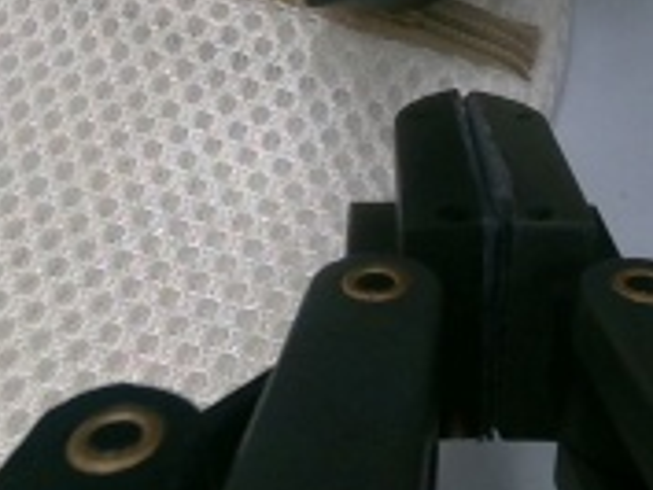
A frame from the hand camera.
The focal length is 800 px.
Compute the depth of point 503,211 in camera coordinates. -> About 6.7 cm.
Could you estimate how far point 94,278 is from the camera? -> About 11.1 cm.
How far does the camera sit from point 175,189? -> About 11.6 cm.
